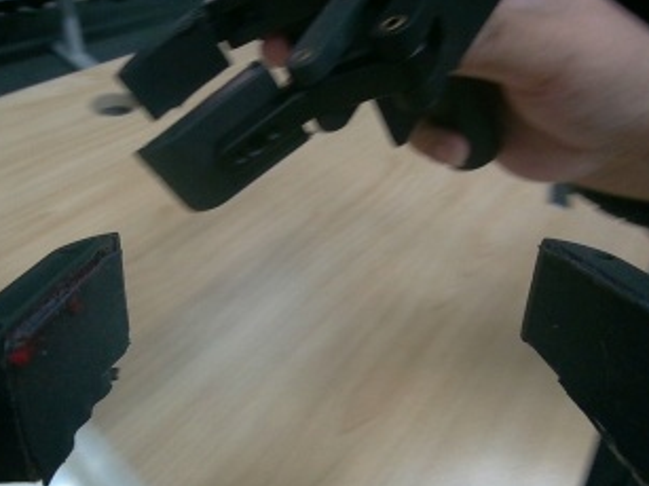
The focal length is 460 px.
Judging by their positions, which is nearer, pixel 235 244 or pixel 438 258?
pixel 235 244

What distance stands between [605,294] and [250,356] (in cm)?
25.3

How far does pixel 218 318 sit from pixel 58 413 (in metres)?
0.257

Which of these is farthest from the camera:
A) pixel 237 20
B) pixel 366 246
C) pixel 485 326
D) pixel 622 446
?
pixel 366 246

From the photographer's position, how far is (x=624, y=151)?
6.89 inches

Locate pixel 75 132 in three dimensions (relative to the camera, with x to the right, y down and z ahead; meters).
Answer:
(-0.248, -0.110, 0.433)

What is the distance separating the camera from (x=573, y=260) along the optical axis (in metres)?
0.086

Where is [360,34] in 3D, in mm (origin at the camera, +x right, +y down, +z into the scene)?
(8, -49, 110)

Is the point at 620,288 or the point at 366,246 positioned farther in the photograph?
the point at 366,246

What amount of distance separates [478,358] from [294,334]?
13.2cm

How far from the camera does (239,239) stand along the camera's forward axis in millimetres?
373

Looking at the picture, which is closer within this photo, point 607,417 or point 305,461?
point 607,417

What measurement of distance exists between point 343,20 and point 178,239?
0.940ft

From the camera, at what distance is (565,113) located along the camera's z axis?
6.27 inches

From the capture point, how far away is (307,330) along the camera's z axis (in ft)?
1.064

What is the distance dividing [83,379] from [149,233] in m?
0.308

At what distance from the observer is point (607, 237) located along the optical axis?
45.7cm

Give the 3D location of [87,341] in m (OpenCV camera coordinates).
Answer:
(-0.039, 0.016, 0.072)

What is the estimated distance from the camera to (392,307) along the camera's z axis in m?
0.354

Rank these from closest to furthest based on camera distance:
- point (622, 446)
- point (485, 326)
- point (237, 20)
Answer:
point (622, 446) → point (237, 20) → point (485, 326)

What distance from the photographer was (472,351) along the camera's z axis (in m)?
0.339

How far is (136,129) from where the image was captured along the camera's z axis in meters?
0.453

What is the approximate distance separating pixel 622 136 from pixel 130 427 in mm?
273
